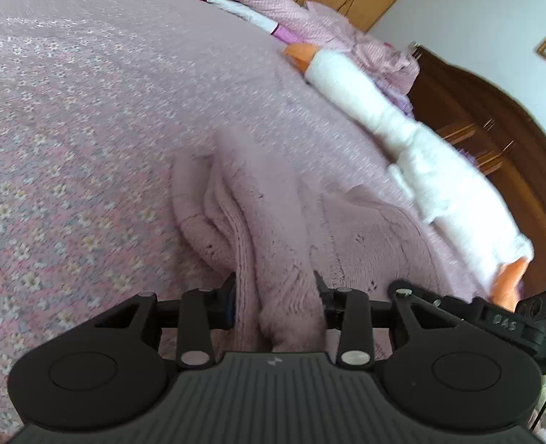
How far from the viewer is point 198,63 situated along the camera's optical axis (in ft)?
1.183

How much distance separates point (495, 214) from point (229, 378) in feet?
2.255

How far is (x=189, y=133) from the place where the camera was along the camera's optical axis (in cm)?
25.5

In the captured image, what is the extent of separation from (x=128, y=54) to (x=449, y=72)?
1898 millimetres

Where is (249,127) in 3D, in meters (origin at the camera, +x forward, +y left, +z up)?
(0.330, 0.031, 0.120)

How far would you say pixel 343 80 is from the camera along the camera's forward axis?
1.861 ft

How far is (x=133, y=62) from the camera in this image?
268mm

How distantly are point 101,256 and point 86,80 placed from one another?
198 millimetres

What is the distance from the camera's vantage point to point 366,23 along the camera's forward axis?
2173mm

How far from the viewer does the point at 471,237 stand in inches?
19.47

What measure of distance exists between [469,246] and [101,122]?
0.701 m

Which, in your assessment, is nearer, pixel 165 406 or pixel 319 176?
pixel 165 406

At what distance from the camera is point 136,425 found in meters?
0.037

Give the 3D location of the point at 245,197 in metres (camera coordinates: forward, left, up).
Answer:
(0.148, 0.015, 0.013)

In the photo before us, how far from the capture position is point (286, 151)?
34.5 cm

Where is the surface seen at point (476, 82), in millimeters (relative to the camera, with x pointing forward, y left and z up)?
(1137, -1240, 840)

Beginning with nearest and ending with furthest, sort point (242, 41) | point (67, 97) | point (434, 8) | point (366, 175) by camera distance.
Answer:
point (67, 97), point (366, 175), point (242, 41), point (434, 8)

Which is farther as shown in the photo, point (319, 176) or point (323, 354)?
point (319, 176)

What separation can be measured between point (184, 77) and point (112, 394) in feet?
1.201

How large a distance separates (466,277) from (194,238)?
64.3 centimetres

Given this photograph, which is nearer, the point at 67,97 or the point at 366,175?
the point at 67,97

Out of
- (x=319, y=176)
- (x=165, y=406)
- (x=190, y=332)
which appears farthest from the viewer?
(x=319, y=176)

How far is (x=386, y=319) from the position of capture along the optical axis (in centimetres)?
9.5
